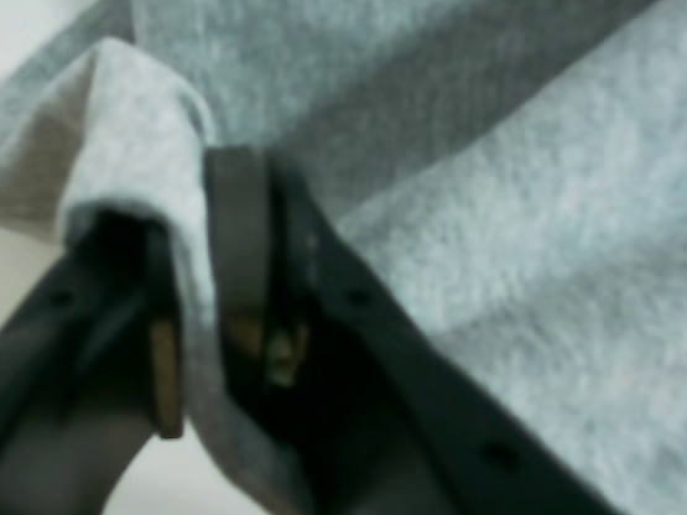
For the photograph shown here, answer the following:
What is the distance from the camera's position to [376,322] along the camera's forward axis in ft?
0.268

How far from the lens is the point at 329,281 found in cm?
8.8

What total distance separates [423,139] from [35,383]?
96 millimetres

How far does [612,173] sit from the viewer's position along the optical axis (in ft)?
0.496

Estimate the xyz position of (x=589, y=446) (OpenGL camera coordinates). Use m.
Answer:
(0.051, -0.040, -0.158)

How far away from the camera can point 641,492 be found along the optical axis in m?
0.163

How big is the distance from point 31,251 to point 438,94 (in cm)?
10.9

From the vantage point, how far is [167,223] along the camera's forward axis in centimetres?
8.6

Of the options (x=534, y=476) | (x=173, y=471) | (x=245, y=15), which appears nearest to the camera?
(x=534, y=476)

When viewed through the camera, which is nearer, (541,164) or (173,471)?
(541,164)

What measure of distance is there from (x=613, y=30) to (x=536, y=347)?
6.6 cm

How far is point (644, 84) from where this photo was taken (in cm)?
14.3

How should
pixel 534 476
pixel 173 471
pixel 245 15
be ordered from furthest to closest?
1. pixel 173 471
2. pixel 245 15
3. pixel 534 476

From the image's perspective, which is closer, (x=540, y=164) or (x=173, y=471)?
(x=540, y=164)

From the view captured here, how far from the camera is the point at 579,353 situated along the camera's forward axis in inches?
6.05

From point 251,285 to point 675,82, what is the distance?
100 millimetres

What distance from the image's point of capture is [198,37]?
12.9cm

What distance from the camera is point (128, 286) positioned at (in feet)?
0.276

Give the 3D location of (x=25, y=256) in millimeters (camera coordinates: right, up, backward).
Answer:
(-85, 0, -168)

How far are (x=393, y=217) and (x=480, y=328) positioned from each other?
0.100 ft

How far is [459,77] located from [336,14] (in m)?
0.029

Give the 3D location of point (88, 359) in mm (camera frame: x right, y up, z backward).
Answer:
(-29, -12, -73)

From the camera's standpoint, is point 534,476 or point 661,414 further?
point 661,414
